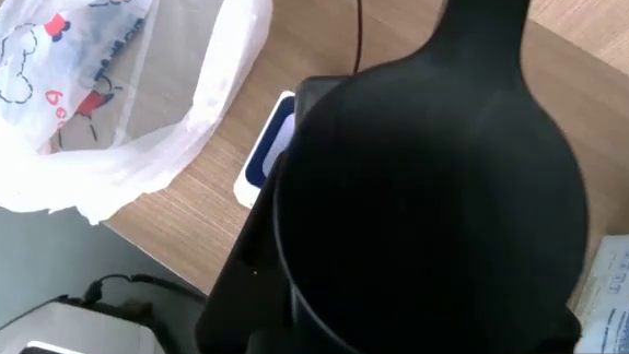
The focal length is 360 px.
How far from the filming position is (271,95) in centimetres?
39.3

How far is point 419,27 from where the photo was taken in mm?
401

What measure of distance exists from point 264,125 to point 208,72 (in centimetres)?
7.7

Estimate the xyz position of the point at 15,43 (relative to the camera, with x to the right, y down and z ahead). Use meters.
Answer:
(-0.265, -0.119, 0.325)

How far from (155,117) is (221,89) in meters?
0.09

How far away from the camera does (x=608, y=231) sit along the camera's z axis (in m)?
0.37

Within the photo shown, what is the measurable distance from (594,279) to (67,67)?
0.58m

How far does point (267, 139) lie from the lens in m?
0.36

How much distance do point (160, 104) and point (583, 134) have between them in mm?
470

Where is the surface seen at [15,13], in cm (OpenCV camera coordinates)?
(-26.4, -14.5, 32.3)

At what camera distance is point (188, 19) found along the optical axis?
422 mm

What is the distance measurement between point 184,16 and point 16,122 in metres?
0.20

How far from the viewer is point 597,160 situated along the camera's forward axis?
1.234 feet

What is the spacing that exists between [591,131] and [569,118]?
0.03 metres

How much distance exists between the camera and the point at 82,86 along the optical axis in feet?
1.27

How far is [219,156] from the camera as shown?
384mm

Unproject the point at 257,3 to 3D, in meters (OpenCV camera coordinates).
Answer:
(-0.059, -0.182, 0.375)

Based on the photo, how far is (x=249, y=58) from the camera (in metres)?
0.39
